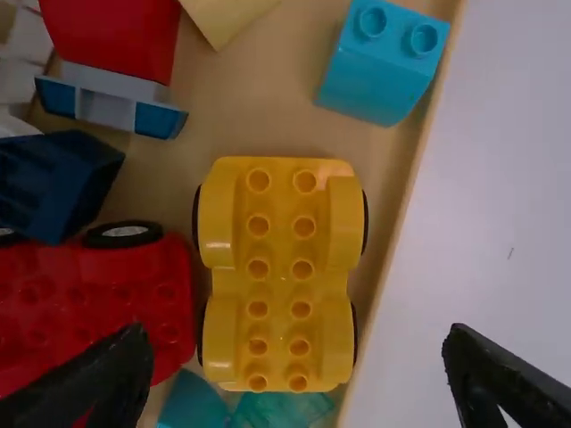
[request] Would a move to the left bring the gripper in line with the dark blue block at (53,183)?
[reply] Yep
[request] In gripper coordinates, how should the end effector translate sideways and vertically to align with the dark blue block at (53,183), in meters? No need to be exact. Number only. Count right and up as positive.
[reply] -0.08, +0.03
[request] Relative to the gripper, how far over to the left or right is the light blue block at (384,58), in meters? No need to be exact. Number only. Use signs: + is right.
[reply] +0.03
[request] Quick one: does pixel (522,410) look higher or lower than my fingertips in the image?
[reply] Lower
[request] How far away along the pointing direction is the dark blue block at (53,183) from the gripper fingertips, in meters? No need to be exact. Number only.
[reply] 0.03
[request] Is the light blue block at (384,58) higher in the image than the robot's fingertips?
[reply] Yep
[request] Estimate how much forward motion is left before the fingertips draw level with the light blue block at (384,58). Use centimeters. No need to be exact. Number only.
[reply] 5
